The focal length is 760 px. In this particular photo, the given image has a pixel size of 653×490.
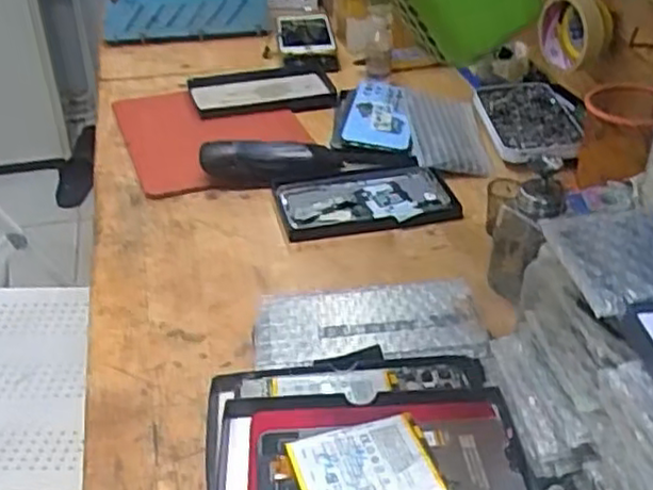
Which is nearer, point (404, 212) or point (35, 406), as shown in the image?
point (404, 212)

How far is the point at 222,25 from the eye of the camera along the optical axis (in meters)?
1.07

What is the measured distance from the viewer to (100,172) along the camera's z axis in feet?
2.58

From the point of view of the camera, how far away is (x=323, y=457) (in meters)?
0.43

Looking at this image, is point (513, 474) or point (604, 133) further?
point (604, 133)

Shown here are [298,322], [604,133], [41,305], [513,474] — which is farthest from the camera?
[41,305]

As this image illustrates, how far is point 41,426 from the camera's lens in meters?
0.88

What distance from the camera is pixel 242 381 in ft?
1.66

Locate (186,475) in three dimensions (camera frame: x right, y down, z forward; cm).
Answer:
(-9.0, 14.9, 48.8)

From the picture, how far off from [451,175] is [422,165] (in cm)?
3.2

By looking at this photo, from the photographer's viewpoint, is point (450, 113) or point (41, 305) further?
point (41, 305)

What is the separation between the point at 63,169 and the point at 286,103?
1257 millimetres

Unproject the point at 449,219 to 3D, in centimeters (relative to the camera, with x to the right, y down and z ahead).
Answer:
(12.0, -2.4, 73.4)

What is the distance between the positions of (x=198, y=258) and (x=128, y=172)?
6.32 inches

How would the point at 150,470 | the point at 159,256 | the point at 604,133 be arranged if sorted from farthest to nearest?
the point at 604,133 → the point at 159,256 → the point at 150,470

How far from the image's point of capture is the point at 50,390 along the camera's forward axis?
36.35 inches

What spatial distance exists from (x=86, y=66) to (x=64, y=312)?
1391 mm

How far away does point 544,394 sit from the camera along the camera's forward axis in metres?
0.46

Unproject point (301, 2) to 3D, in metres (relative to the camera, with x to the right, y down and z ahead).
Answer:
(-0.036, -0.360, 1.129)

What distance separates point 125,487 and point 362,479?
158 mm

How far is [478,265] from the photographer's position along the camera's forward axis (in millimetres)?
689

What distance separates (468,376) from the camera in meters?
0.52

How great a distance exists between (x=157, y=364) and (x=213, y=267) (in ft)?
0.41
